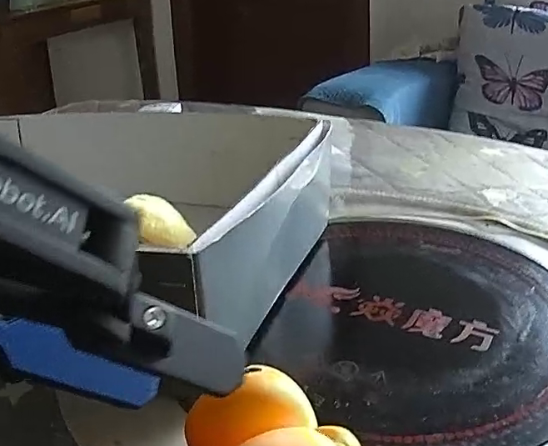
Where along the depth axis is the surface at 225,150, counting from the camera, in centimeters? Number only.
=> 40.5
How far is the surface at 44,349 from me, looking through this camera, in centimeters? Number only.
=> 17.7
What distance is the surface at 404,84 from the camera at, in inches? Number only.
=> 56.7
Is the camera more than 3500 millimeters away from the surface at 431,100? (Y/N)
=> N
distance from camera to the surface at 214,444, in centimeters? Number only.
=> 18.5
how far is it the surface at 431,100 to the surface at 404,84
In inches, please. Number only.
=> 5.9
